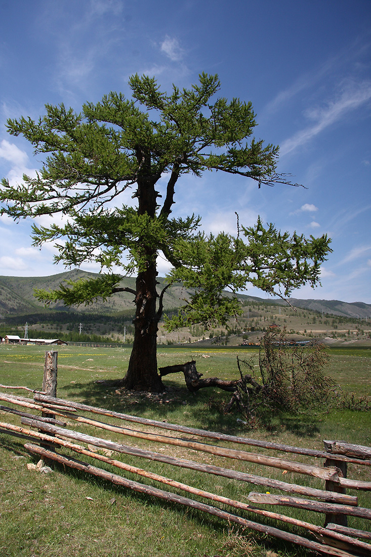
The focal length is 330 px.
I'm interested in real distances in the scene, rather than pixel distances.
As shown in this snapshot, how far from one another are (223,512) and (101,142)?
10.8 meters

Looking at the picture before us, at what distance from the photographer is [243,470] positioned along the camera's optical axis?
7.10m

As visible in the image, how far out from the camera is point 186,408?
1252 centimetres

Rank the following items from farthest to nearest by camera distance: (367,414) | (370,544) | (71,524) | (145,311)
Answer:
(145,311), (367,414), (71,524), (370,544)

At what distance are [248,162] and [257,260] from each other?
15.6 ft

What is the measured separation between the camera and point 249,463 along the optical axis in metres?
7.74

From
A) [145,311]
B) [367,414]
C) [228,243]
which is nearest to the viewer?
[228,243]

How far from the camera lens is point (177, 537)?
14.4ft

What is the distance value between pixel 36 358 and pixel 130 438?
28568 mm

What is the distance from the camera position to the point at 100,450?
24.8ft

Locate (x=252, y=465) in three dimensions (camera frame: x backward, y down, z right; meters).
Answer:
(-7.53, 4.26, 1.52)

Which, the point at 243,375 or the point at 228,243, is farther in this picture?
the point at 243,375

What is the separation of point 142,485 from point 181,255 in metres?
6.74

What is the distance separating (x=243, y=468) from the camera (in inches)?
284

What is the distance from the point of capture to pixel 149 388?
15203 millimetres

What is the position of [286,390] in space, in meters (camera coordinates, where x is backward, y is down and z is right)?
(-12.19, 4.13, 3.73)

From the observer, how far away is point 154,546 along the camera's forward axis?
13.7 ft

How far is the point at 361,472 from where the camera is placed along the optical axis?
758cm

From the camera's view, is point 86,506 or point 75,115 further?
point 75,115

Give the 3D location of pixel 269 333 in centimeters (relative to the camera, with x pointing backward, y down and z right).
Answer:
(-1209, 201, 307)

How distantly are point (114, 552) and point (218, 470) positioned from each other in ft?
5.42

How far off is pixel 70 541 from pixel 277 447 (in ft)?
10.1

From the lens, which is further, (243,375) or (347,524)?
(243,375)
